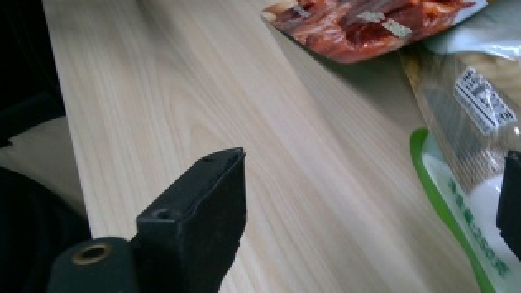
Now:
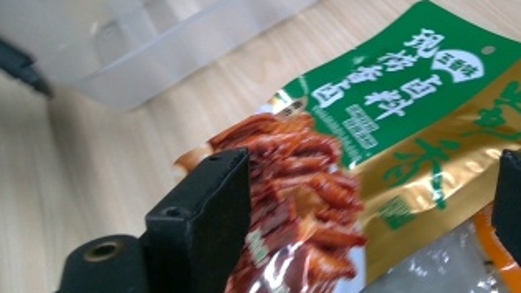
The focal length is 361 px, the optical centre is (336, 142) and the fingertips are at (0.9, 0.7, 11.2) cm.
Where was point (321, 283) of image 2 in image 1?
[442, 17]
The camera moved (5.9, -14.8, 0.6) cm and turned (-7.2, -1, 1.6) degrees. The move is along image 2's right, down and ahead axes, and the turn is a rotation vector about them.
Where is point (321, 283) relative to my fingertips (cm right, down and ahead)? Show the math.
Match in image 1: (442, 17)
Lens distortion: small
Corrected for the turn = (442, 17) rotated by (7.2, 1, -1.6) degrees = (450, -41)
Shift in y = -41 - 283 = -324 px
Pixels from centre = -41 - 142 = -183 px
Depth = (focal length × move down - pixels from centre × move ahead) / shift = (361 × (-14.8) - (-183) × 0.6) / (-324) = (-5342.8 - (-109.8)) / (-324) = -5233 / (-324) = 16.2 cm
Right of the camera = (x - centre x) × depth / focal length = (321 - 336) × 16.2 / 361 = -0.7 cm
Down from the camera = (y - centre y) × depth / focal length = (283 - 142) × 16.2 / 361 = 6.3 cm
Offset = (right, down, depth) - fingertips = (-0.7, 6.3, 16.2) - (0.9, 0.7, 11.2) = (-1.6, 5.6, 5.0) cm
Between the fingers? no
